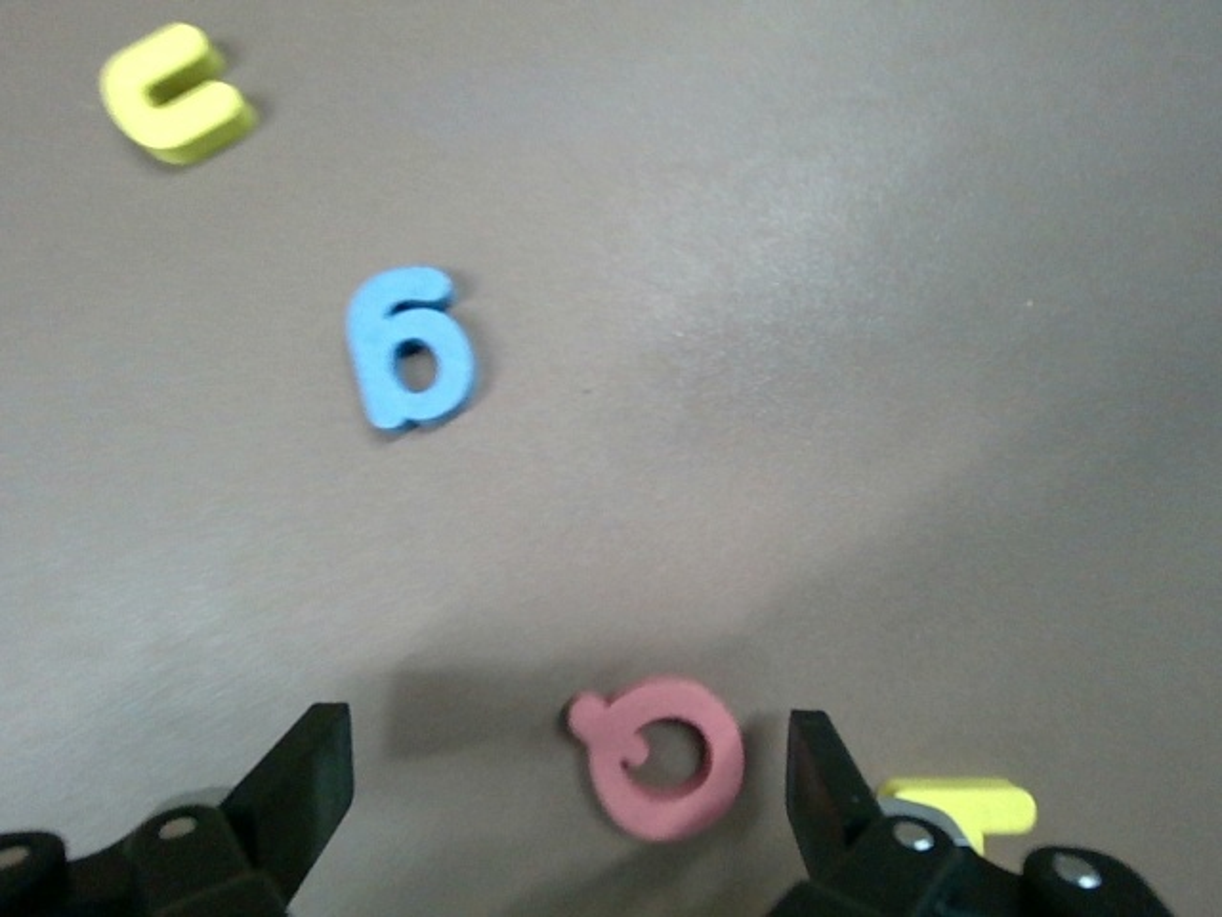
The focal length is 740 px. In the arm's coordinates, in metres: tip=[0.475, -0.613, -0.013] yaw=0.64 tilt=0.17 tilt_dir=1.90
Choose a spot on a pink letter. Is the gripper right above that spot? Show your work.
Pink letter: pixel (663, 755)
Where the gripper would land: (570, 746)
Error right in the image ~ 0.020 m
Error up in the image ~ -0.001 m
Image right, in the arm's axes = (cos(yaw), sin(yaw)) = (cos(0.64), sin(0.64)) = (0.802, 0.597)
Image up, in the arm's axes = (-sin(yaw), cos(yaw)) = (-0.597, 0.802)
Move = error right * image right + error up * image up = 0.020 * (0.802, 0.597) + (-0.001) * (-0.597, 0.802) = (0.017, 0.011) m
New position = tip + move = (0.475, -0.613) + (0.017, 0.011) = (0.492, -0.602) m
Distance to move = sqrt(0.017**2 + 0.011**2) = 0.02025 m
Lined up (within 0.02 m)? 0.02025 >= 0.02, so no
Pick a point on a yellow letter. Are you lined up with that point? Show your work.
Yellow letter: pixel (965, 809)
Where the gripper would land: (570, 746)
Error right in the image ~ 0.082 m
Error up in the image ~ -0.012 m
Image right, in the arm's axes = (cos(yaw), sin(yaw)) = (cos(0.64), sin(0.64)) = (0.802, 0.597)
Image up, in the arm's axes = (-sin(yaw), cos(yaw)) = (-0.597, 0.802)
Move = error right * image right + error up * image up = 0.082 * (0.802, 0.597) + (-0.012) * (-0.597, 0.802) = (0.073, 0.039) m
New position = tip + move = (0.475, -0.613) + (0.073, 0.039) = (0.548, -0.574) m
Distance to move = sqrt(0.073**2 + 0.039**2) = 0.083 m
Lined up (within 0.02 m)? 0.083 >= 0.02, so no
